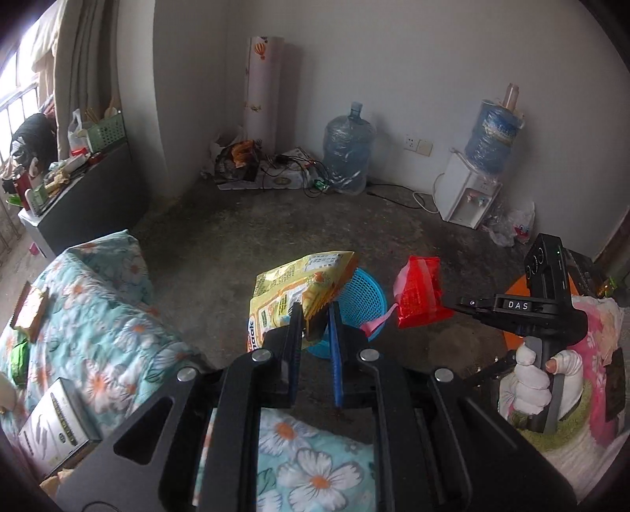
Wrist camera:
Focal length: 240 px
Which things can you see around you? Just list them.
Snack bag, red bag, blue basket, water bottles, water dispenser, flowered cloth, gloved hand, cables, curtain.
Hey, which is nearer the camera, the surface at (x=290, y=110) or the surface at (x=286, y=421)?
the surface at (x=286, y=421)
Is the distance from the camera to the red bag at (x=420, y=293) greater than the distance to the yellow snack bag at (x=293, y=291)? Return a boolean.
true
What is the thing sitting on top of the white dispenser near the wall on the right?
It is a large blue plastic water bottle.
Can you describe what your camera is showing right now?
A black gripper is in front of a yellow snack bag in a cluttered room with a concrete floor, a flowered cloth and water bottles by the wall, while a gloved hand holds a black device on the right.
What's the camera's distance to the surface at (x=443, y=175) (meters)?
approx. 1.310 metres
